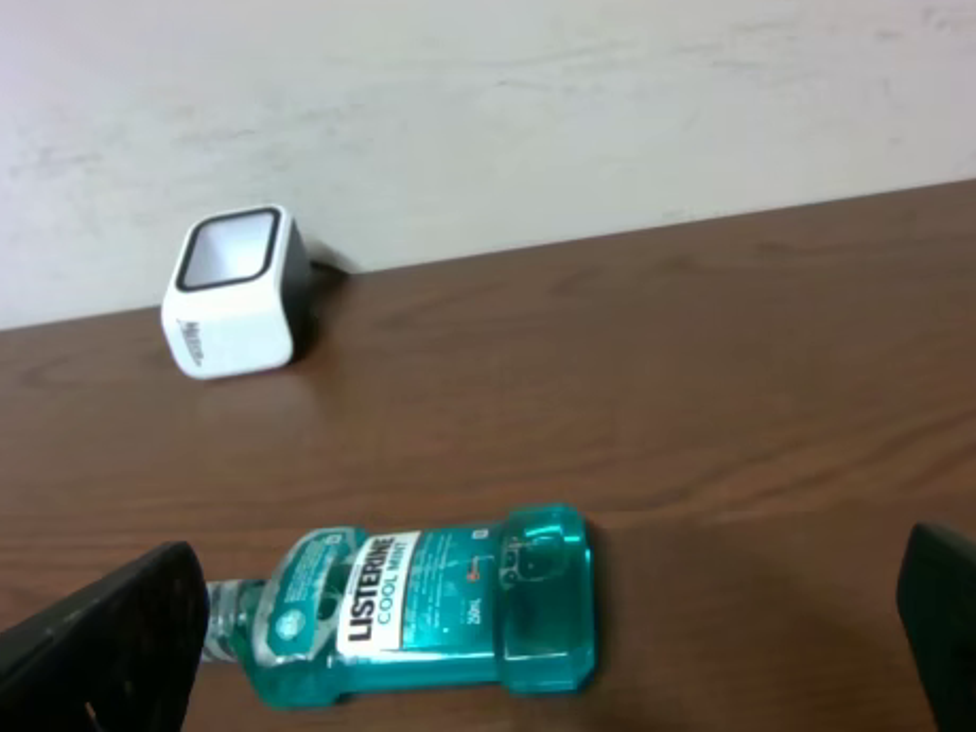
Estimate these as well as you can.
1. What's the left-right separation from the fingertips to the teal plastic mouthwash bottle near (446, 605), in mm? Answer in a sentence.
For the fingers to line up with the teal plastic mouthwash bottle near (446, 605), the hand should shift 34 millimetres to the left.
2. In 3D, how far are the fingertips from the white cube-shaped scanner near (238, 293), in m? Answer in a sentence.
The Euclidean distance from the gripper fingertips to the white cube-shaped scanner near (238, 293) is 0.433 metres.
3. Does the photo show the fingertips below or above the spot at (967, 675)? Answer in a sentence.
The fingertips appear above the spot at (967, 675) in the photo.
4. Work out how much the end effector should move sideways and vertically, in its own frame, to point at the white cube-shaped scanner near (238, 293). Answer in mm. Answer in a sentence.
In the gripper frame, pointing the fingers straight at the white cube-shaped scanner near (238, 293) calls for a shift of 207 millimetres to the left and 91 millimetres down.
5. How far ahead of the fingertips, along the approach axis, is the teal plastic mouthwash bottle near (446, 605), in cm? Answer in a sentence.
Looking down the gripper's axis, the fingertips are behind the teal plastic mouthwash bottle near (446, 605) by 11.7 centimetres.
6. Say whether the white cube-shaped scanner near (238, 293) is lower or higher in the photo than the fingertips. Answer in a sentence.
The white cube-shaped scanner near (238, 293) is higher in the photo.
